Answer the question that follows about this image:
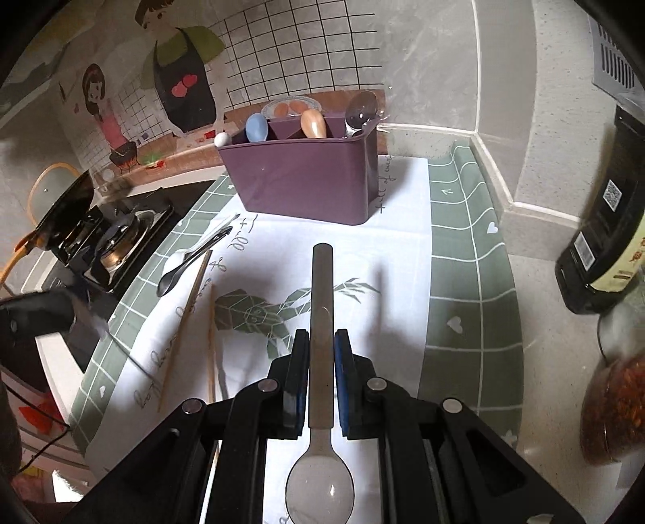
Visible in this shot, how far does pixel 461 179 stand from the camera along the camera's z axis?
0.279 m

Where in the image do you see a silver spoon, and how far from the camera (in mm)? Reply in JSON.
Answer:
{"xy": [361, 109], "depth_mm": 224}

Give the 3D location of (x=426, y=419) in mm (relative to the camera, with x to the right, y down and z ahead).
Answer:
(33, 46, 63)

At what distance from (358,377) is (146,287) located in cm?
32.2

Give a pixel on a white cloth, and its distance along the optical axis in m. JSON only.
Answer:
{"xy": [403, 226], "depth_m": 0.264}

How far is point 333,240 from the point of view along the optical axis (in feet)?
0.884

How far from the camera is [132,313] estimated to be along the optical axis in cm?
25.6

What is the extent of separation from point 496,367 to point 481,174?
226 mm

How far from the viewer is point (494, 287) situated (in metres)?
0.179

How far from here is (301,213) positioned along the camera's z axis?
0.970 feet

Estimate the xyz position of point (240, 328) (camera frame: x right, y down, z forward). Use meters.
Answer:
(-0.076, 0.051, 0.220)

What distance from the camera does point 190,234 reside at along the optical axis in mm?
335

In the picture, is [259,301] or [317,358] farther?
[259,301]

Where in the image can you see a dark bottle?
(605,250)

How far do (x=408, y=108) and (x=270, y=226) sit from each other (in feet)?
0.919

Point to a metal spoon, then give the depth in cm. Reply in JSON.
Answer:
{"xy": [321, 323], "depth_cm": 12.6}

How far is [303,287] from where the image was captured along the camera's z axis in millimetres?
237

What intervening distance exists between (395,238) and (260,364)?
18.3cm

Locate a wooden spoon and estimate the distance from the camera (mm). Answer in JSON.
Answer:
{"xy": [313, 123], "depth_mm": 253}

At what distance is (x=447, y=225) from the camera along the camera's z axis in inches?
9.88

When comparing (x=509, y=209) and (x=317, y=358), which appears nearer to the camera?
(x=317, y=358)

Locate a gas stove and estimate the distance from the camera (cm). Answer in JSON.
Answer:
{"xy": [113, 242], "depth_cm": 34.0}

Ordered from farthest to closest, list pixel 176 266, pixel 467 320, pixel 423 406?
pixel 176 266 → pixel 467 320 → pixel 423 406
